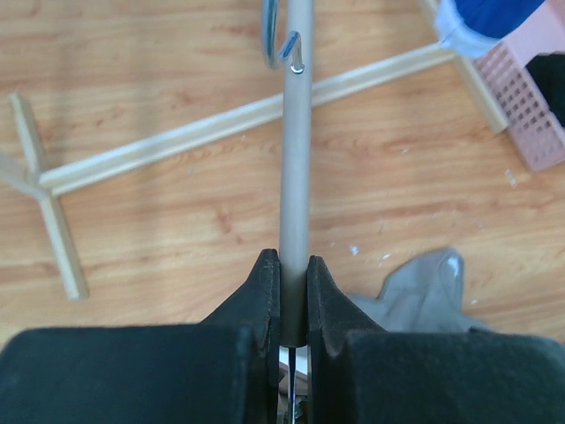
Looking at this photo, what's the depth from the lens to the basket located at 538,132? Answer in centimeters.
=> 48.1 cm
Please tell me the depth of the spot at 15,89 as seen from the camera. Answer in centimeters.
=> 51.1 cm
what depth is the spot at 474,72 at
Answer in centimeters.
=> 53.9 cm
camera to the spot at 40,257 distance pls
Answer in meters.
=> 0.455 m
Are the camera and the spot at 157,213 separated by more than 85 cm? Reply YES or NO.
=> NO
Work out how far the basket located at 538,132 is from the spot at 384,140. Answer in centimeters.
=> 19.8 cm
